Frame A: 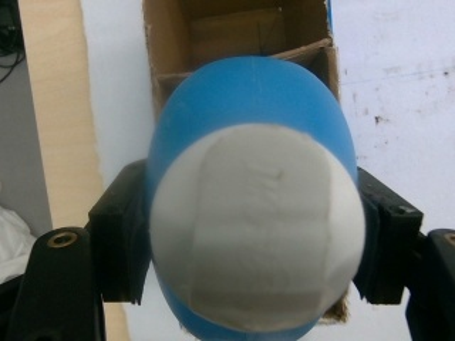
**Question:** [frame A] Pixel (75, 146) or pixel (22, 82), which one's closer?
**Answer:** pixel (75, 146)

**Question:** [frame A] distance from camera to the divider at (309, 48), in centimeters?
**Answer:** roughly 16.1cm

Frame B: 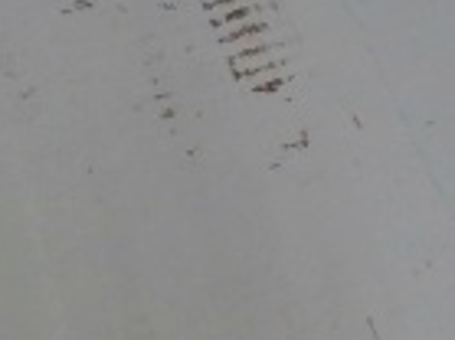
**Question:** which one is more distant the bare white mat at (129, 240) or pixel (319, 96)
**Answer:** pixel (319, 96)

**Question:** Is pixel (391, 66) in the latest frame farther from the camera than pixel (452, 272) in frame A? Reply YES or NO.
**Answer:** YES

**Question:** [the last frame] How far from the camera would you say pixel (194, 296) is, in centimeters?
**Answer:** roughly 31.3cm

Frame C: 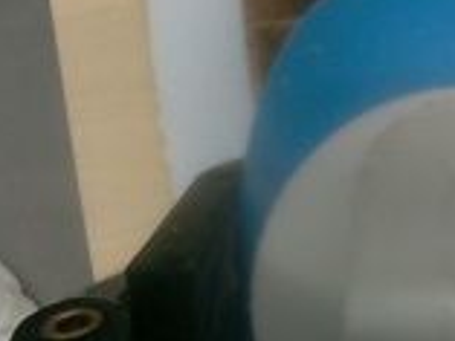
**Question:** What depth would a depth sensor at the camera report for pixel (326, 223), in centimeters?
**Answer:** roughly 6.1cm

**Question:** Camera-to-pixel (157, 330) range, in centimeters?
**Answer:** roughly 7.7cm

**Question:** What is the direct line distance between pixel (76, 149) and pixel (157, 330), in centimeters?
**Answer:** roughly 47.9cm

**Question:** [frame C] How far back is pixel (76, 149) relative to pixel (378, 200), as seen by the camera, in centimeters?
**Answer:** roughly 48.3cm

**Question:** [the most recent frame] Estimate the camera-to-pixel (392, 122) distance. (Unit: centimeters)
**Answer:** roughly 6.2cm

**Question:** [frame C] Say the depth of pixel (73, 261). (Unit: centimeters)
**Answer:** roughly 133.7cm

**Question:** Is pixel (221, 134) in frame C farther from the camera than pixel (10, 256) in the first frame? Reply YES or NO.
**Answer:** NO

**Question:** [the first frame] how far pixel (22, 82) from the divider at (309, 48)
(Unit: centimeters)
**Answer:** roughly 122.4cm

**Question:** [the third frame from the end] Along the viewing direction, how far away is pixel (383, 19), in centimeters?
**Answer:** roughly 31.4cm

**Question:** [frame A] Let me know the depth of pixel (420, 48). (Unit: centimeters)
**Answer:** roughly 31.3cm

